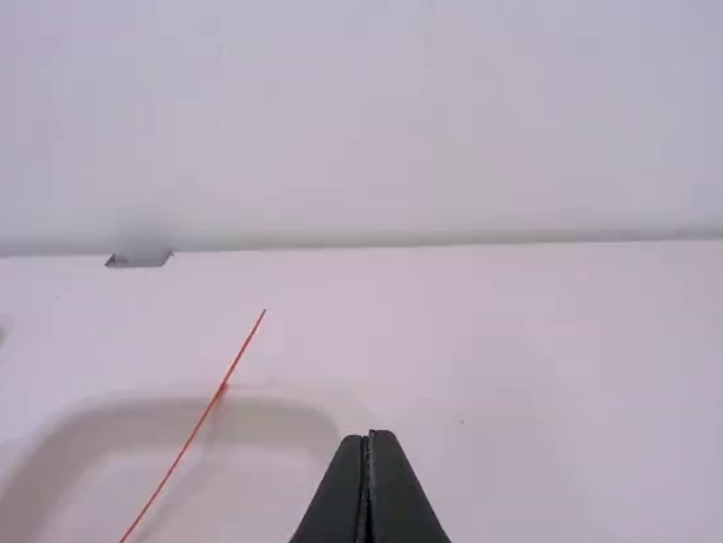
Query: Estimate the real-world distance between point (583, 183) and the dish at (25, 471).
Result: Approximately 55.9 centimetres
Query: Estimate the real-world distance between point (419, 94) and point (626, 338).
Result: Approximately 30.2 centimetres
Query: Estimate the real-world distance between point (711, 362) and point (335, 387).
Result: Approximately 29.9 centimetres
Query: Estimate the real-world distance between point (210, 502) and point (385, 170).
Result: Approximately 37.4 centimetres
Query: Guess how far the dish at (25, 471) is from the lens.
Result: Approximately 28.7 centimetres
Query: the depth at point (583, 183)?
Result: Approximately 56.9 centimetres
